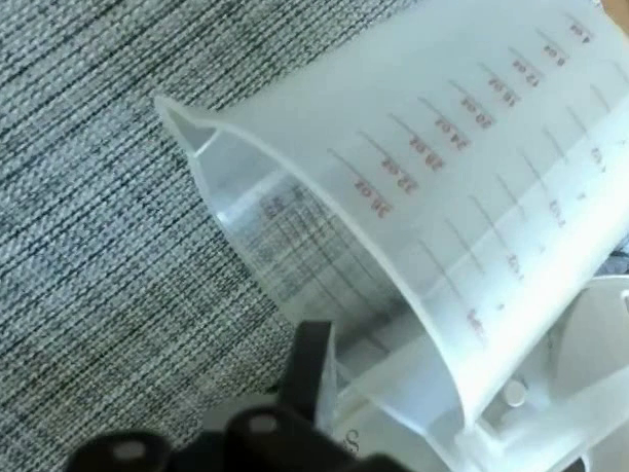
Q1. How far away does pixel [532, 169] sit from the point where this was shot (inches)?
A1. 7.8 inches

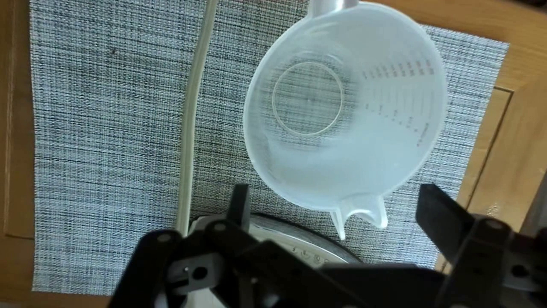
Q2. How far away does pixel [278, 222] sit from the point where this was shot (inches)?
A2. 13.3 inches

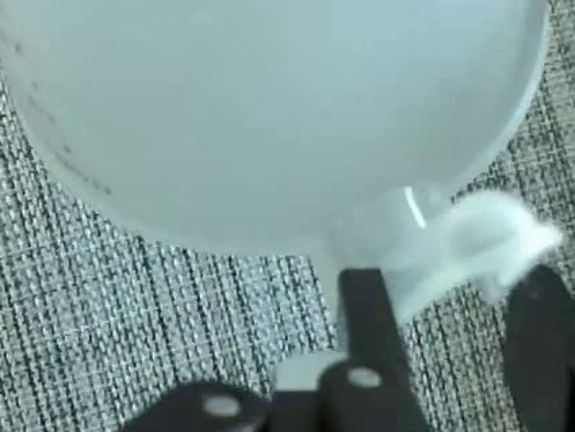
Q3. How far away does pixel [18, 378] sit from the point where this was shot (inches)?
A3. 10.5 inches

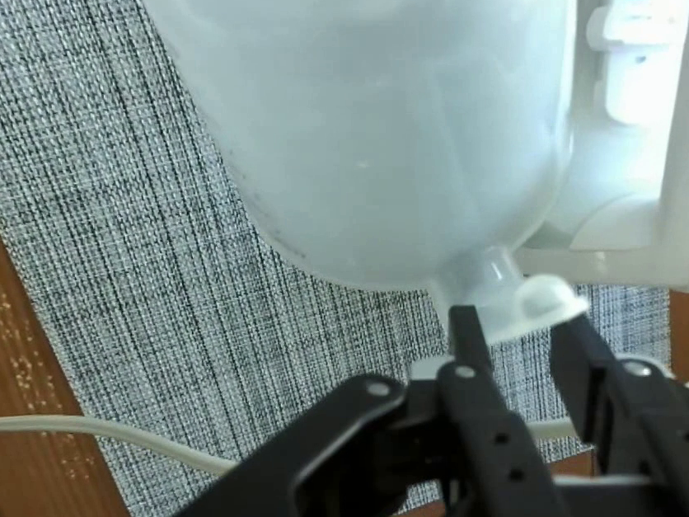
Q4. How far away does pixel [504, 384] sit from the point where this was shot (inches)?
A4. 13.7 inches

